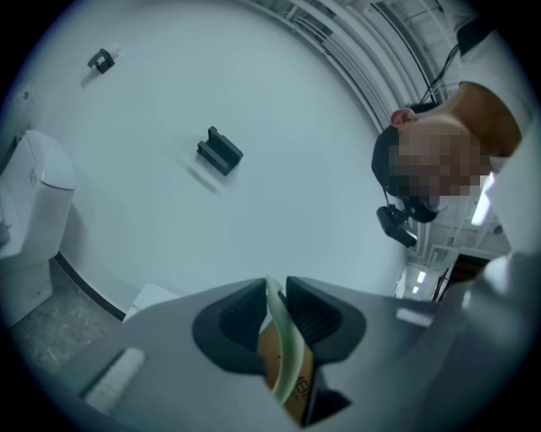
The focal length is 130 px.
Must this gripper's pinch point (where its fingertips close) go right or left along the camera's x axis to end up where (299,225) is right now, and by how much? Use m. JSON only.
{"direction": "right", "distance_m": 0.149}

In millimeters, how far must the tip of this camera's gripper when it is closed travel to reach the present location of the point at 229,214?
491

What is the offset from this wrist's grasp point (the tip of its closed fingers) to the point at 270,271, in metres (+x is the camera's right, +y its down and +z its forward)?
(-0.016, 0.257, 0.556)

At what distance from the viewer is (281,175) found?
64.4cm

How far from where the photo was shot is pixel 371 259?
1.182m

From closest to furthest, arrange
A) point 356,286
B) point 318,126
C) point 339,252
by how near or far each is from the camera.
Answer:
1. point 318,126
2. point 339,252
3. point 356,286

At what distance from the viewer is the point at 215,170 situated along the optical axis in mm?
515

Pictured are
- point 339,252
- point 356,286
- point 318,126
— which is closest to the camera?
point 318,126

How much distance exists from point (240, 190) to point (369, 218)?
1.229 m

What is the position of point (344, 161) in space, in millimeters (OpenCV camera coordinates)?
(548, -409, 853)

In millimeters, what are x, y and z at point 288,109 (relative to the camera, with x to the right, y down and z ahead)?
(97, -633, 627)

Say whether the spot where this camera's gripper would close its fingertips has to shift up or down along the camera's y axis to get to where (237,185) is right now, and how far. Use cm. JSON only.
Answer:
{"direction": "up", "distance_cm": 19.0}

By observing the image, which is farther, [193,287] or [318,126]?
[318,126]

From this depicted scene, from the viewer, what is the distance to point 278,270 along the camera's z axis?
685mm

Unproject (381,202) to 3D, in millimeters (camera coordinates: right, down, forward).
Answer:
(1259, -151, 1202)

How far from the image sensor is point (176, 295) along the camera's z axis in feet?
1.239

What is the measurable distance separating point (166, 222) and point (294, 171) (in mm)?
666

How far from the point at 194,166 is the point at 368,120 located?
1.739m

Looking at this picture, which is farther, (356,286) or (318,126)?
(356,286)

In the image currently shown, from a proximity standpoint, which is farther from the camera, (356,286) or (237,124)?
(356,286)

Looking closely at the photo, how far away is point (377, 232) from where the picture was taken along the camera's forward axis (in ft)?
3.888

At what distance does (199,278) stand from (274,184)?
1.927 feet

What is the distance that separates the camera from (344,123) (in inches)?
33.29

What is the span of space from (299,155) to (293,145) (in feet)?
0.218

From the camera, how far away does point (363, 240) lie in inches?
41.65

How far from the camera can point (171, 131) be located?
0.408 m

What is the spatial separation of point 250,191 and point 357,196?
908 millimetres
